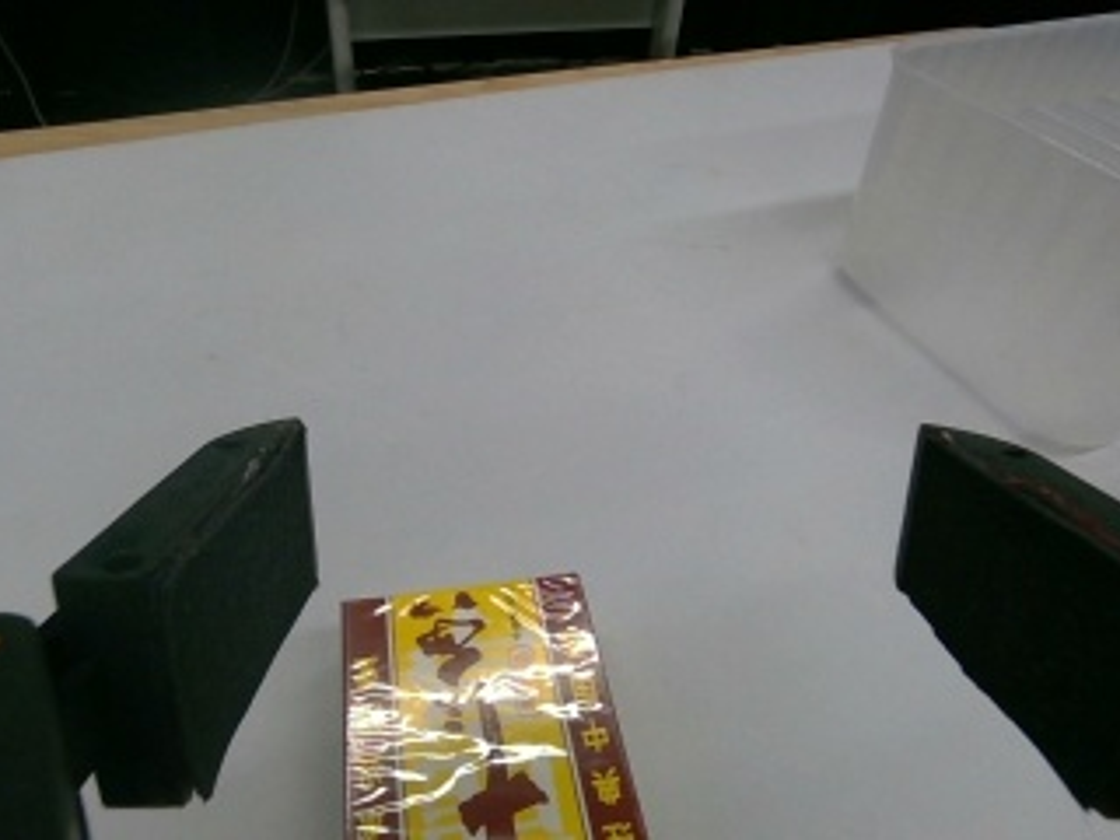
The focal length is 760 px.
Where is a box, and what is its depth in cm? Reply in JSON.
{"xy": [484, 726], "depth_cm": 16.5}
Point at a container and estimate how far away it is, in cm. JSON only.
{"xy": [1058, 250], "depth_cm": 23.3}
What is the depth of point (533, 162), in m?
0.388
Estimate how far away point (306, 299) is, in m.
0.301
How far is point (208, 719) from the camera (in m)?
0.072
